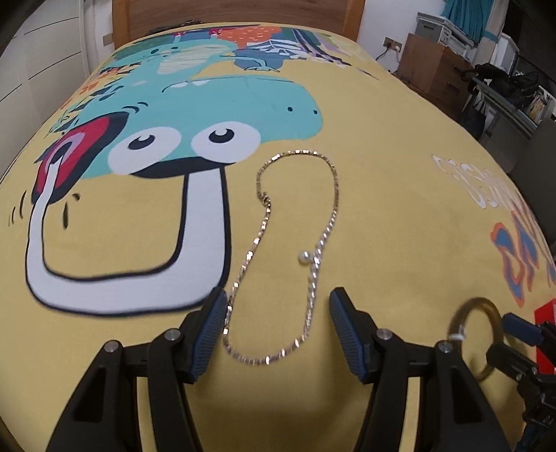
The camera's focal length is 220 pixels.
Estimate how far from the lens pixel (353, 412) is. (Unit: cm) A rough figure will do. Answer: Close to 8 centimeters.
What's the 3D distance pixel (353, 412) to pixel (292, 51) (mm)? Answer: Estimated: 914 millimeters.
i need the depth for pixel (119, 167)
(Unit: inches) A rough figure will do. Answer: Its depth is about 7 inches.
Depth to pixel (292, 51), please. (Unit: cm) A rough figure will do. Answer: Close to 62 centimeters.
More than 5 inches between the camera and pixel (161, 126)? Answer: yes
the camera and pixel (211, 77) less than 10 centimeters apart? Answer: no
